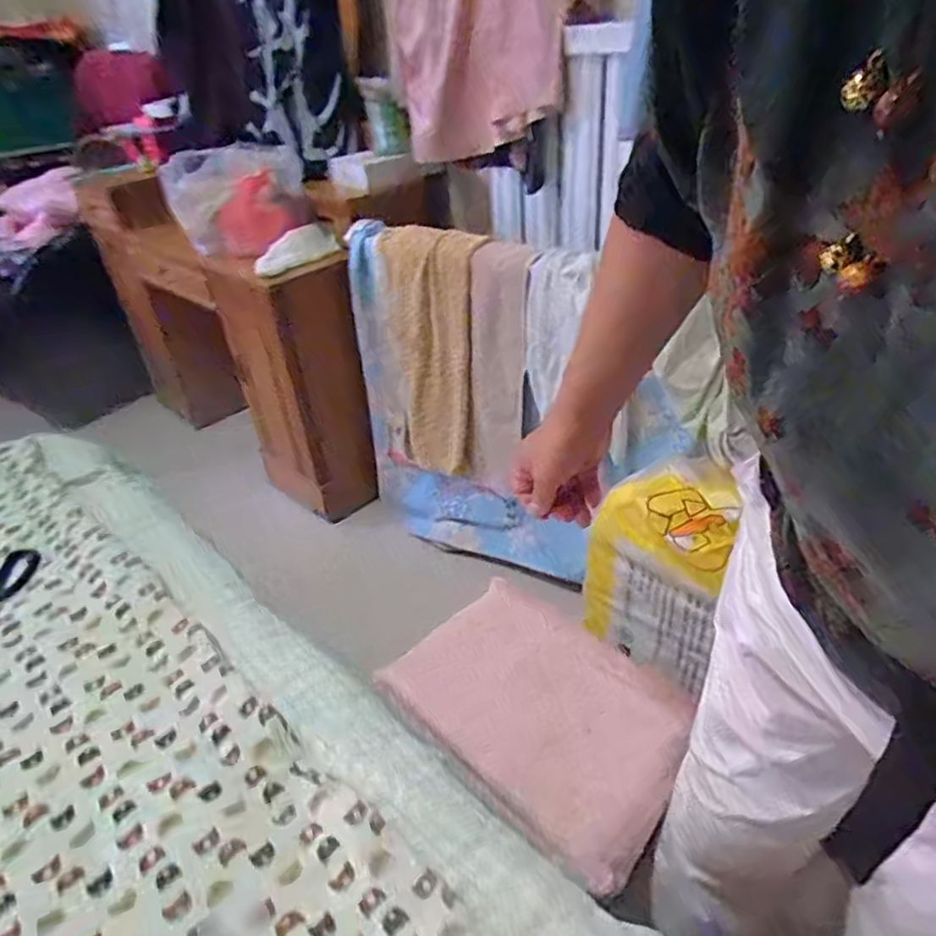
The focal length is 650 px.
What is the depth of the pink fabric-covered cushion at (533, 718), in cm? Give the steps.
Edges: (385, 665), (629, 880)
Physical size ~ 37.9 cm
Size in pixels = sqrt((629 - 385)**2 + (880 - 665)**2) = 325 px
Distance from the camera = focal length * physical size / size in pixels = 650 * 37.9 / 325 = 75.8 cm
